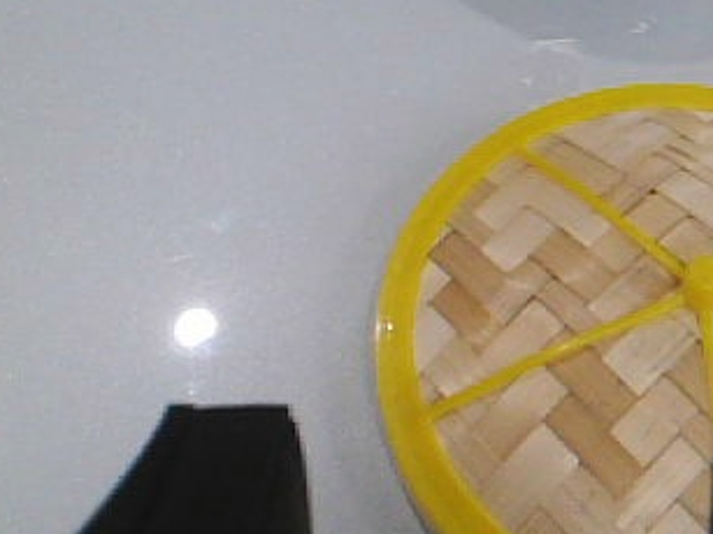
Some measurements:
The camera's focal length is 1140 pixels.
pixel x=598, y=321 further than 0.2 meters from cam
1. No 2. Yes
2

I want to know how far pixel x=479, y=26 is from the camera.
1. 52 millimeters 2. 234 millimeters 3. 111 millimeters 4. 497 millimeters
4

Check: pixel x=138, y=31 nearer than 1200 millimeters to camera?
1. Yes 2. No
1

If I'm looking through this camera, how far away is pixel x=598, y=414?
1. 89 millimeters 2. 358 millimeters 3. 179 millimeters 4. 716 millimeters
2

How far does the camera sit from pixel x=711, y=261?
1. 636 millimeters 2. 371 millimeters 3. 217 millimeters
2

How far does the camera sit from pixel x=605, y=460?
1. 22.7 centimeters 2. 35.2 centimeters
2

